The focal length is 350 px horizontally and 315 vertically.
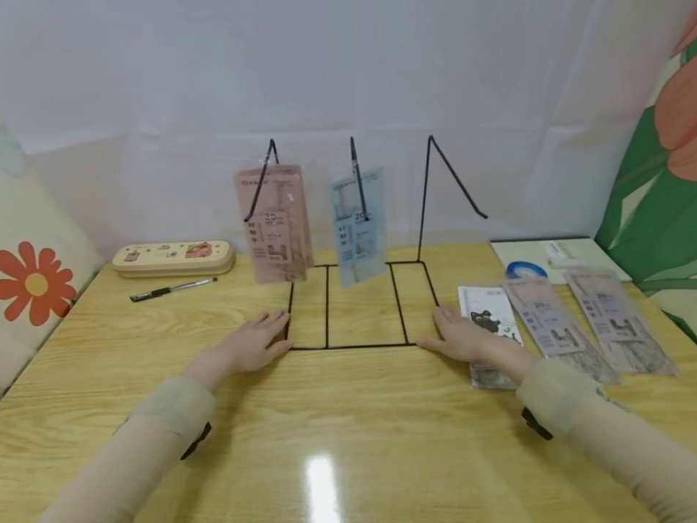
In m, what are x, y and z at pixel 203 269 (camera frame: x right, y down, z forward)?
(-0.272, 0.017, 0.662)

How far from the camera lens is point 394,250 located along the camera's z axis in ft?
2.361

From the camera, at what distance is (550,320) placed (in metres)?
0.570

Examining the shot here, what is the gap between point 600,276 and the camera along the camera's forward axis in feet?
2.106

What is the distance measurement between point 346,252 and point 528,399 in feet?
0.998

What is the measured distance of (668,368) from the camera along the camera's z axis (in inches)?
19.83

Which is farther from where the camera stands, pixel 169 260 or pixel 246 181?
pixel 169 260

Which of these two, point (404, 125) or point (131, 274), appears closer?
point (404, 125)

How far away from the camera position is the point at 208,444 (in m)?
0.435

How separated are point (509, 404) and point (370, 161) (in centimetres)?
47.0

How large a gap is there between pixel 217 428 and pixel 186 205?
0.446 m

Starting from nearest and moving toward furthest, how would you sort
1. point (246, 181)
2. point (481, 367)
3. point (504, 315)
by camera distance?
1. point (246, 181)
2. point (481, 367)
3. point (504, 315)

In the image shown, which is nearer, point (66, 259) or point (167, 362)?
point (167, 362)

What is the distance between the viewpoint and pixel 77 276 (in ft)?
2.169

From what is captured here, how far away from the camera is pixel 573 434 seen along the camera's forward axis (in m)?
0.350

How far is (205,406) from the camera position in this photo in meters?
0.370

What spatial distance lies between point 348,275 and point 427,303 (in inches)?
6.09

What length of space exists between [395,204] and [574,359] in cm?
40.1

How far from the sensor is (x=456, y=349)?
1.574 ft

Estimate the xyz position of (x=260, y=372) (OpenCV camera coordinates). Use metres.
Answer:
(-0.127, 0.176, 0.512)

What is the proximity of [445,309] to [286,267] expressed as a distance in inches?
10.88

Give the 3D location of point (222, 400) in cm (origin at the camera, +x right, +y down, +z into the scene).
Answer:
(-17.2, 20.8, 48.0)

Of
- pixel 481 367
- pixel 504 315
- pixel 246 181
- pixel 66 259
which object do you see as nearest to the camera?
pixel 246 181
